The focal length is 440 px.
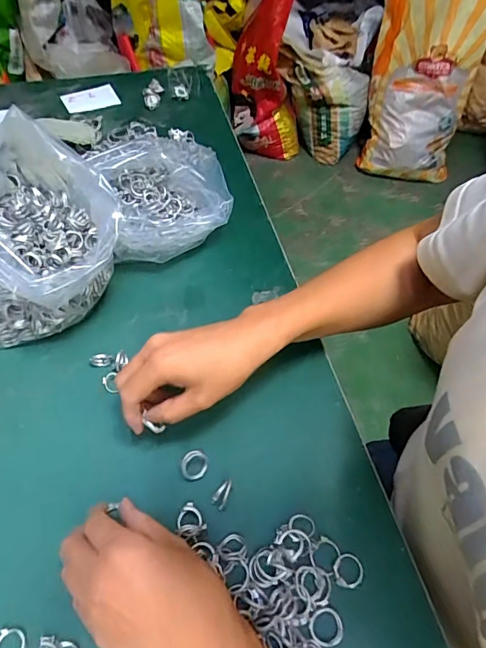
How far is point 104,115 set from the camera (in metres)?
0.63

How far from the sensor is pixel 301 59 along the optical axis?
5.295ft

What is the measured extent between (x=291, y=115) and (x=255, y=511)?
1.66 metres

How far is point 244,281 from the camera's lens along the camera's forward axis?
18.39 inches

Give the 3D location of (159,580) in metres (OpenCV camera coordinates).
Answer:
(-0.046, 0.139, 0.243)

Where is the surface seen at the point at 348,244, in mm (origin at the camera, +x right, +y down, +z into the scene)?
(372, -280, 1573)

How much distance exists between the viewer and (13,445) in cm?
36.6

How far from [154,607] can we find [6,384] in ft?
0.81

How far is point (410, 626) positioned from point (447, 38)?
171.7cm

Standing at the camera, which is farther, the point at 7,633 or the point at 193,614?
the point at 7,633

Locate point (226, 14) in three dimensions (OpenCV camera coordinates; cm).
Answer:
(-6.0, -111.8, 158.4)

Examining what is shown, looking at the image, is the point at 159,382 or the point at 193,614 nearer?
the point at 193,614

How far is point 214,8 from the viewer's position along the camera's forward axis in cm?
153.2

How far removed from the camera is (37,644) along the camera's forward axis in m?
0.30

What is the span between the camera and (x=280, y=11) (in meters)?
1.39

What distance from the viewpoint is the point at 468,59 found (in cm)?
148.4

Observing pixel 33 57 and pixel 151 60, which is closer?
pixel 33 57

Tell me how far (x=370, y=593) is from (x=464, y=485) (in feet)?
0.46

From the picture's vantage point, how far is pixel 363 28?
173.6cm

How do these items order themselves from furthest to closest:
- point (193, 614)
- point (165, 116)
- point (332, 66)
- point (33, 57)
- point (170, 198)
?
1. point (332, 66)
2. point (33, 57)
3. point (165, 116)
4. point (170, 198)
5. point (193, 614)

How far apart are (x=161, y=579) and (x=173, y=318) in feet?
0.81

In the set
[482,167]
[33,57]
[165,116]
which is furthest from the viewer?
[482,167]

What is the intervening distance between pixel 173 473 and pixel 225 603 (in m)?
0.13
